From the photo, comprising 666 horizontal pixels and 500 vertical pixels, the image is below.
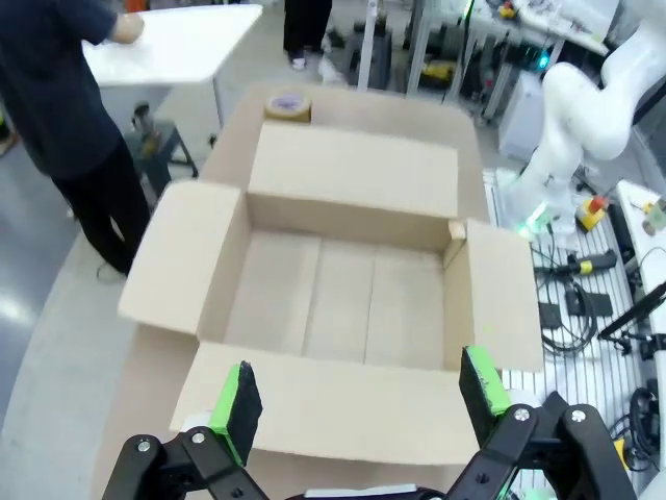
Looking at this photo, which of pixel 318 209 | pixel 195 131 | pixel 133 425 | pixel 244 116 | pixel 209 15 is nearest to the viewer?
pixel 133 425

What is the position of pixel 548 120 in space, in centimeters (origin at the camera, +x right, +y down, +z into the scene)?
(49.2, -30.5, 71.7)

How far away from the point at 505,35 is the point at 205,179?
6.383 ft

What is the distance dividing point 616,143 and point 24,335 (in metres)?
2.268

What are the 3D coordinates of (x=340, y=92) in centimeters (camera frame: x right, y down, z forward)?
(2.3, -42.0, 91.1)

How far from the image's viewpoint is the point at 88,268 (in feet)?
5.178

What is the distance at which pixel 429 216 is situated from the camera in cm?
58.2

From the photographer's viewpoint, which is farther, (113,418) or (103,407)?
(103,407)

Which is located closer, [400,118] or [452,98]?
[400,118]

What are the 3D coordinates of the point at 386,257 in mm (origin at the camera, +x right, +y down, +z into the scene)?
(95, 5, 649)

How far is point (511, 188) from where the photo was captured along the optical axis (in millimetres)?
900

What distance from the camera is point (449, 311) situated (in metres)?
0.571

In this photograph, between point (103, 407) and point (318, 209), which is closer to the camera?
point (318, 209)

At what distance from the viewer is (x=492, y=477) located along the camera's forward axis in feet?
0.232

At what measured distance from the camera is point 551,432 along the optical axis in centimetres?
8.4

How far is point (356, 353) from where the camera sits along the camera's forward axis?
551 millimetres

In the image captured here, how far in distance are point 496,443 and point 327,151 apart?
22.69 inches

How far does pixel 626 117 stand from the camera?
1.725ft

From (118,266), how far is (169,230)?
3.738 feet

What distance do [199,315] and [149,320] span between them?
0.225 ft

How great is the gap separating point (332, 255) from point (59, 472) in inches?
58.23

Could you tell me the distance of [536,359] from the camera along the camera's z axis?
0.460m

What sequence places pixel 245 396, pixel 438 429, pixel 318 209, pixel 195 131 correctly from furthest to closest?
pixel 195 131, pixel 318 209, pixel 438 429, pixel 245 396
